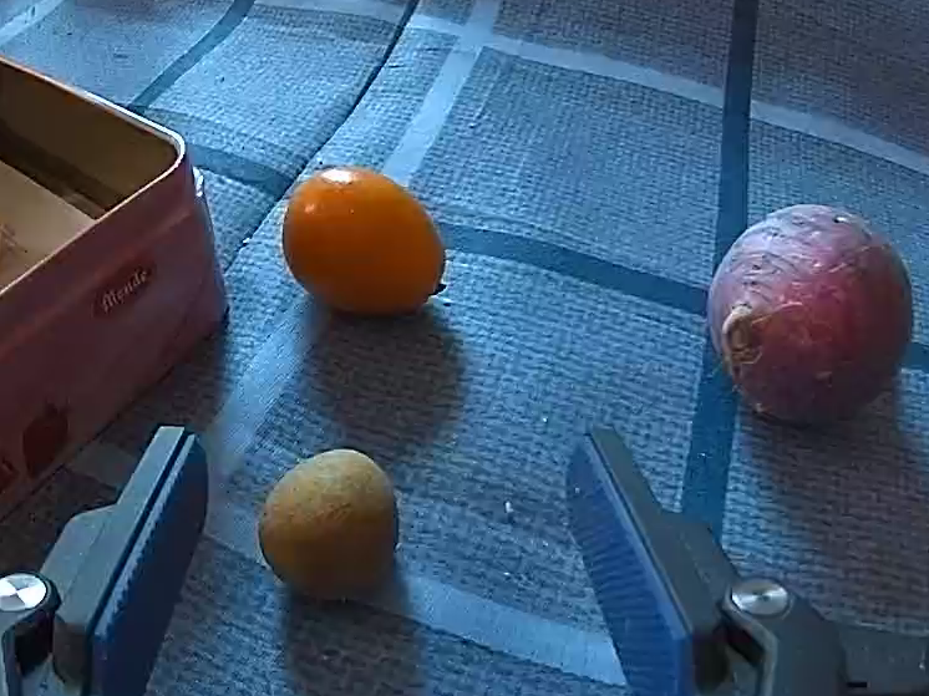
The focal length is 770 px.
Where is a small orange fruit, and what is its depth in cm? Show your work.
Pixel: (363, 240)
Edges: (280, 241), (442, 241)
Apparent span = 442 - 280 = 162 px
True span ≈ 4.0 cm
Distance from the camera = focal length × true span / apparent span = 770 × 4.0 / 162 = 19.0 cm
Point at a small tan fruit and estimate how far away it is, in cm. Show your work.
Pixel: (328, 521)
Edges: (258, 525), (397, 525)
Apparent span = 397 - 258 = 139 px
True span ≈ 2.6 cm
Distance from the camera = focal length × true span / apparent span = 770 × 2.6 / 139 = 14.4 cm
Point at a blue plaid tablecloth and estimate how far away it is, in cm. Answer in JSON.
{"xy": [624, 35], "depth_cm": 28.4}
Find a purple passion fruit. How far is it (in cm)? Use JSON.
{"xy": [811, 315], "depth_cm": 14.3}
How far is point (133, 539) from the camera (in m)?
0.09
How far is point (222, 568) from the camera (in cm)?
14.4
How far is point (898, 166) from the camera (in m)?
0.24
